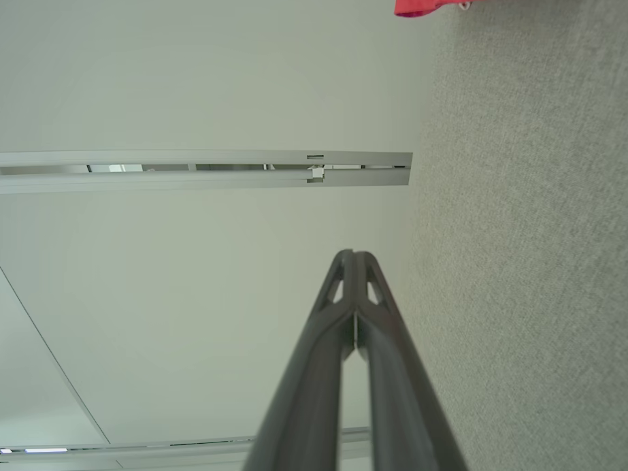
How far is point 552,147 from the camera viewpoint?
0.154 metres

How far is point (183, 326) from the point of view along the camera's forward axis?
792 millimetres

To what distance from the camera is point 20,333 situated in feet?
2.564

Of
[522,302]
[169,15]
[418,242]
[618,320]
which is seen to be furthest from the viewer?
[169,15]

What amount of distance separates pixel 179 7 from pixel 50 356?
80.8cm

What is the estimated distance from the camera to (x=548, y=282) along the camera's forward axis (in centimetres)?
16.1

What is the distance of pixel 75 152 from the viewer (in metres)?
0.589

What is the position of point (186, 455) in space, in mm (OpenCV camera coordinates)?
(-372, 643, 1008)

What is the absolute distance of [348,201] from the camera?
2.192ft

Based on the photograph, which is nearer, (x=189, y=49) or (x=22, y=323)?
(x=189, y=49)

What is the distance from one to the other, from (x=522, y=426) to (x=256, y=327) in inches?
26.28

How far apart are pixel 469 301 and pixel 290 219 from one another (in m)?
0.468

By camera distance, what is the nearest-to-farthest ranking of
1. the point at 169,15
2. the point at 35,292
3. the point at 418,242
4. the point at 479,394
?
the point at 479,394
the point at 418,242
the point at 169,15
the point at 35,292

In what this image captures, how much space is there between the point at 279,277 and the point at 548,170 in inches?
24.34

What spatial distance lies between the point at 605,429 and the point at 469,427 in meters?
0.137

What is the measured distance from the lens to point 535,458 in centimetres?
17.6

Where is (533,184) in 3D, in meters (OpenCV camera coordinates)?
(0.116, -0.027, 0.168)

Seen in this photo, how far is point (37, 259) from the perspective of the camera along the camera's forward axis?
690 mm

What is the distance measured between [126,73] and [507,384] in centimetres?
63.1

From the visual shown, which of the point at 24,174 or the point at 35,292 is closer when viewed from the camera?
the point at 24,174

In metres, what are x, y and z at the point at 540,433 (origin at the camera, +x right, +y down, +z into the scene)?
(0.123, 0.108, 0.171)

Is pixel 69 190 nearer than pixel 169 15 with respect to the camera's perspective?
No

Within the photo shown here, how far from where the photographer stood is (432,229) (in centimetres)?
31.5
